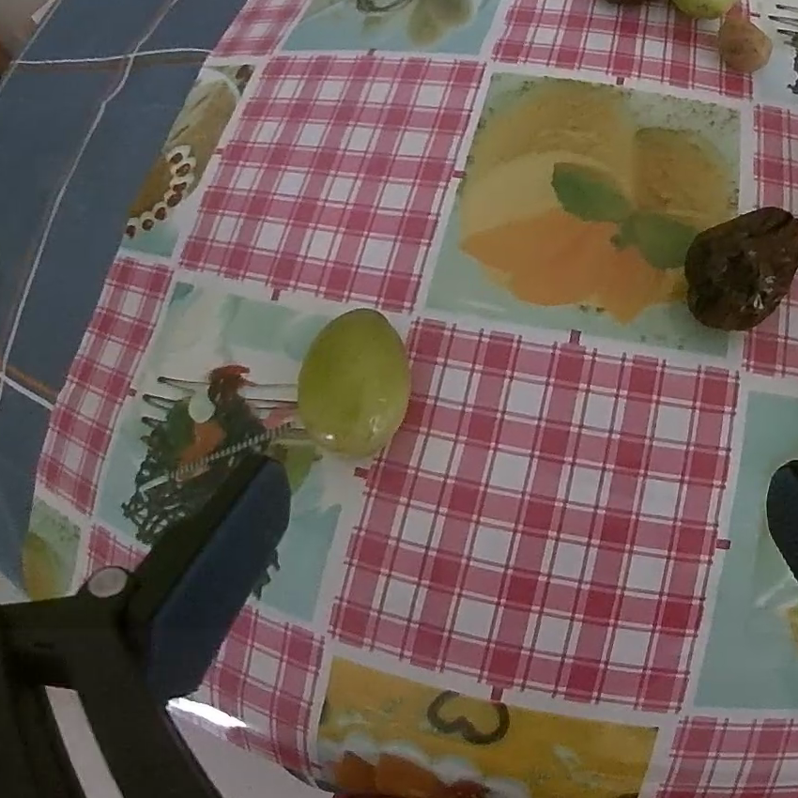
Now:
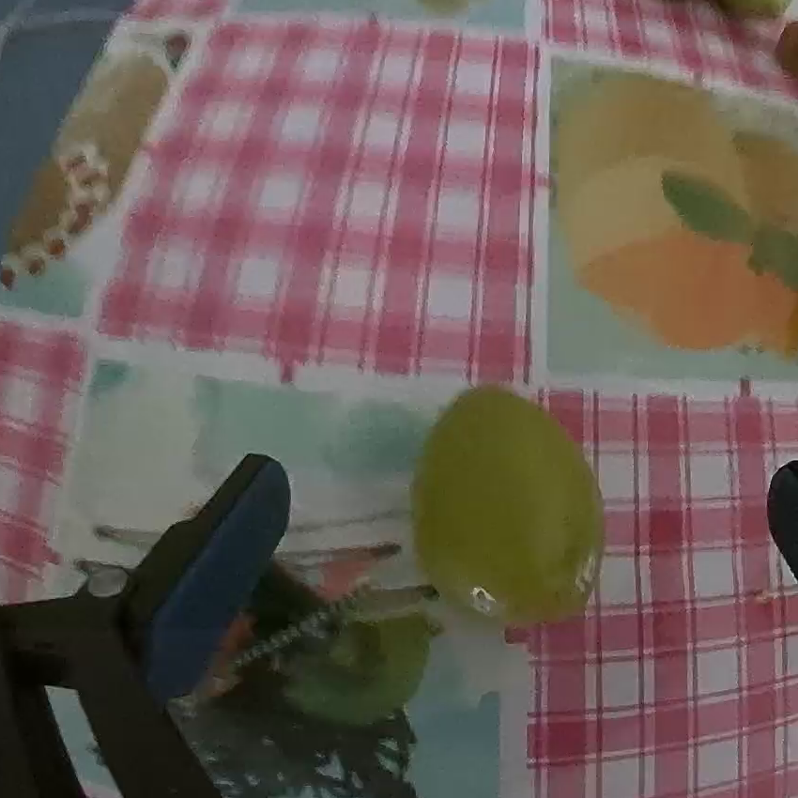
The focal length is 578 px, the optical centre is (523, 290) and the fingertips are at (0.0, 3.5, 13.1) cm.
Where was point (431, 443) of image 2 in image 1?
[314, 342]
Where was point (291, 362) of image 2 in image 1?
[279, 289]
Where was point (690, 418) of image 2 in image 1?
[520, 353]
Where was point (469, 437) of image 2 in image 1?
[328, 340]
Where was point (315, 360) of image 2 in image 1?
[292, 288]
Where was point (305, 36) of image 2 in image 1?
[325, 67]
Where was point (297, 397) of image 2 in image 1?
[278, 310]
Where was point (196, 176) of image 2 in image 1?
[244, 171]
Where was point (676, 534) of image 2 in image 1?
[487, 435]
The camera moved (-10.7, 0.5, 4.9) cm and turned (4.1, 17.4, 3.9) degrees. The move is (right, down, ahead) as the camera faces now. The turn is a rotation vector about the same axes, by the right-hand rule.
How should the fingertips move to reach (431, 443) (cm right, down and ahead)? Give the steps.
In image 1: (314, 342)
Lens distortion: small
Corrected for the turn = (314, 342) rotated by (-4.1, -17.4, -3.9) degrees = (86, 421)
Disparity in x = 86 − 431 = -345 px
Pixels from centre = 86 − 523 = -437 px
Depth = (focal length × move right − pixels from centre × move ahead) / disparity = (578 × (-10.7) − (-437) × 4.9) / (-345) = (-6184.6 − (-2141.3)) / (-345) = -4043.3 / (-345) = 11.7 cm
Right of the camera = (x − centre x) × depth / focal length = (431 − 523) × 11.7 / 578 = -1.9 cm
Down from the camera = (y − centre y) × depth / focal length = (443 − 290) × 11.7 / 578 = 3.1 cm
Offset = (right, down, depth) − fingertips = (-1.9, 3.1, 11.7) − (0.0, 3.5, 13.1) = (-1.9, -0.4, -1.4) cm
Would closing now pinch that exact spot? yes
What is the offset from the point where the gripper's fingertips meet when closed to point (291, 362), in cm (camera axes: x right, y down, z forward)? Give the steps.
In image 1: (279, 289)
Lens distortion: small
Corrected for the turn = (279, 289) rotated by (-4.1, -17.4, -3.9) degrees = (34, 362)
Disparity in x = 34 − 291 = -257 px
Pixels from centre = 34 − 523 = -489 px
Depth = (focal length × move right − pixels from centre × move ahead) / disparity = (578 × (-10.7) − (-489) × 4.9) / (-257) = (-6184.6 − (-2396.1)) / (-257) = -3788.5 / (-257) = 14.7 cm
Right of the camera ≈ -6.3 cm
Down from the camera ≈ 2.0 cm
Offset = (right, down, depth) − fingertips = (-6.3, 2.0, 14.7) − (0.0, 3.5, 13.1) = (-6.3, -1.5, 1.6) cm
Would closing now pinch that exact spot? no
